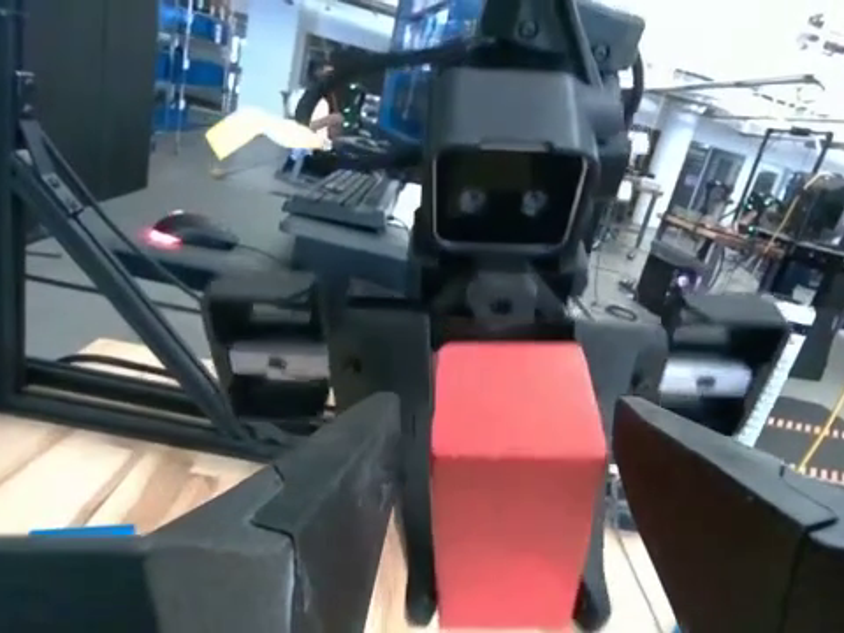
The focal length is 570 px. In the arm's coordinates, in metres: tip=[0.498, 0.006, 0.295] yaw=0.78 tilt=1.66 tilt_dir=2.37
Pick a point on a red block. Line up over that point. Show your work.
Red block: at (517, 442)
Spot straight below the gripper: (518, 413)
Gap right in the image ≈ -0.001 m
Gap up in the image ≈ -0.013 m
Image right, in the arm's axes = (cos(yaw), sin(yaw)) = (cos(0.78), sin(0.78)) = (0.711, 0.703)
Image up, in the arm's axes = (-sin(yaw), cos(yaw)) = (-0.703, 0.711)
Move = gap right · image right + gap up · image up = -0.001 · (0.711, 0.703) + (-0.013) · (-0.703, 0.711) = (0.008, -0.010) m
New position = tip + move = (0.498, 0.006) + (0.008, -0.010) = (0.506, -0.004) m
Distance to move = √(0.008² + (-0.010)²) = 0.013 m
Lined up before moving (within 0.02 m)? 0.013 < 0.02, so yes
